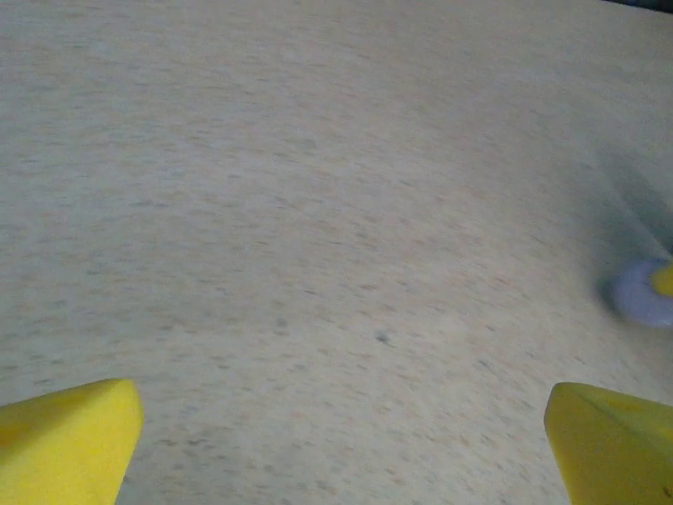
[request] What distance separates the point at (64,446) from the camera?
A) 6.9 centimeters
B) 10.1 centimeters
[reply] A
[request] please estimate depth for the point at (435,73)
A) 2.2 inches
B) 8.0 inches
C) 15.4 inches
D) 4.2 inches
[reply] C
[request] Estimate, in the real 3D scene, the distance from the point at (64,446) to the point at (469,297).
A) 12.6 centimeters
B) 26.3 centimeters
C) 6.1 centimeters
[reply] B
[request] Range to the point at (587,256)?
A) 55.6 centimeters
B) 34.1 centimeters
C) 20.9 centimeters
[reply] B
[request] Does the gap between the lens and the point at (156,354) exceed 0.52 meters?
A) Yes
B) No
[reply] B
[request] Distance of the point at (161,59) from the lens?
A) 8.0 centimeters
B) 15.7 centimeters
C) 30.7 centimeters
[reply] C
